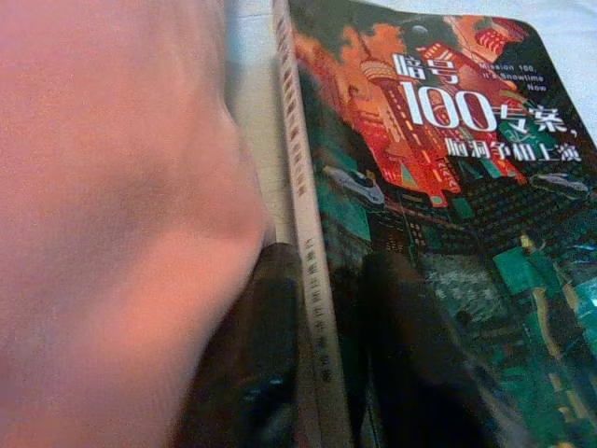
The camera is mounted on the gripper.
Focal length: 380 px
The estimated depth of the book @ 428,216 from the camera is 13 cm.
Seen from the camera, of the point at 478,317 and the point at 323,103 the further one is the point at 323,103.
The z-distance from the camera to the point at 397,85 is 15 cm.
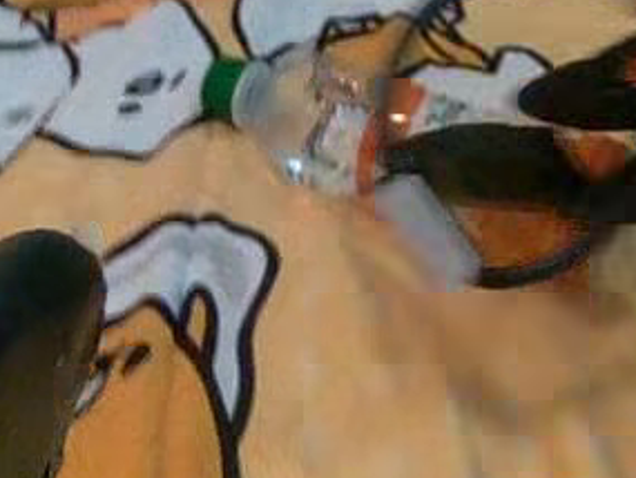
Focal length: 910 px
The estimated depth of the bottle @ 335,108 from the camera is 40 cm.
Seen from the camera, of the point at 313,36 and the point at 371,168 the further one is the point at 313,36.
The z-distance from the camera to the point at 204,177 is 37 cm.
